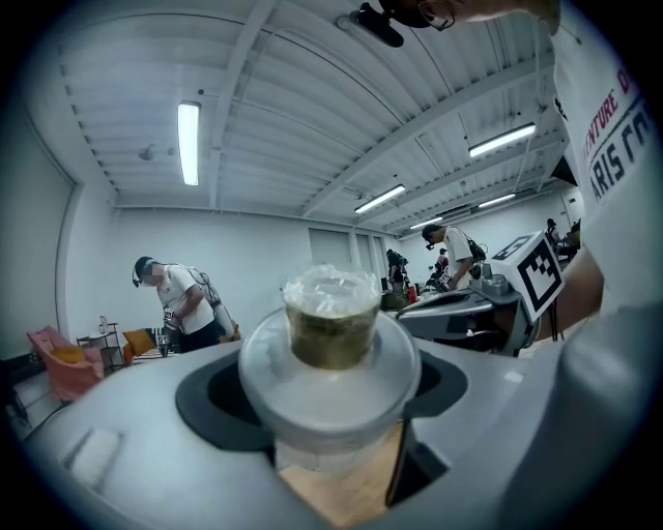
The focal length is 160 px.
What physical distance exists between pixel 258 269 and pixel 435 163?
13.379ft

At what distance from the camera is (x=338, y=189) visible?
271.7 centimetres

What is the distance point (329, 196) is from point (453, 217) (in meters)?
4.573

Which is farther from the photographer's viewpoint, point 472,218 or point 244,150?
point 472,218

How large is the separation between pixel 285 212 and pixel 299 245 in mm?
859

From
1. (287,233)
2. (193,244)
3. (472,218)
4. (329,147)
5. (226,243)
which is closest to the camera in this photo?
(329,147)

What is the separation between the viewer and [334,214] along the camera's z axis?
4.330 metres

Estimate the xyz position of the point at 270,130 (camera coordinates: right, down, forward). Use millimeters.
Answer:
(-722, -1596, 1482)

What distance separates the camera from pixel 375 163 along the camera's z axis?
6.791ft

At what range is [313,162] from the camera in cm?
217.9

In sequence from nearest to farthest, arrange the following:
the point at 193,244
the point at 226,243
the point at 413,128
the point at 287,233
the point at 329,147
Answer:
the point at 413,128
the point at 329,147
the point at 193,244
the point at 226,243
the point at 287,233

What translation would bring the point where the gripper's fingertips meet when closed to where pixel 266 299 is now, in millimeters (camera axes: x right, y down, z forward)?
(-1311, 695, 2890)

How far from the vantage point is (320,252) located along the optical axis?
4.180 m

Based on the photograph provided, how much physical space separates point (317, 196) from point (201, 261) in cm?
258.3

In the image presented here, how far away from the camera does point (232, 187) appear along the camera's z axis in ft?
7.777

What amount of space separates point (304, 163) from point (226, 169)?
3.956 ft

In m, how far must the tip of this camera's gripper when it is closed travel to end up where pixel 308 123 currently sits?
2.211

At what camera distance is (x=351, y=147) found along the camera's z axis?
77.41 inches

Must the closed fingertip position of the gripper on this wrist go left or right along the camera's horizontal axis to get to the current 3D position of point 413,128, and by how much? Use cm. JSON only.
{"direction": "right", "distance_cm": 104.2}

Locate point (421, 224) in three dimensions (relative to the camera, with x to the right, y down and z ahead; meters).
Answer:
(3.181, -1.376, 4.985)

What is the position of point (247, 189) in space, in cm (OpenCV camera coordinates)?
(-155.2, -135.8, 254.2)

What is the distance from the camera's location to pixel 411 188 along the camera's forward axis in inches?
131.85

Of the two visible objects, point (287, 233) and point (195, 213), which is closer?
point (195, 213)

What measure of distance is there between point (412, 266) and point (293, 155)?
16.651 feet

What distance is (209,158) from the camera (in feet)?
5.270

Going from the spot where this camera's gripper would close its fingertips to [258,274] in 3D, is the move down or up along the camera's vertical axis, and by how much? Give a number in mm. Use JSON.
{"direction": "down", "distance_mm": 187}

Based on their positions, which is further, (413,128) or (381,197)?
(381,197)
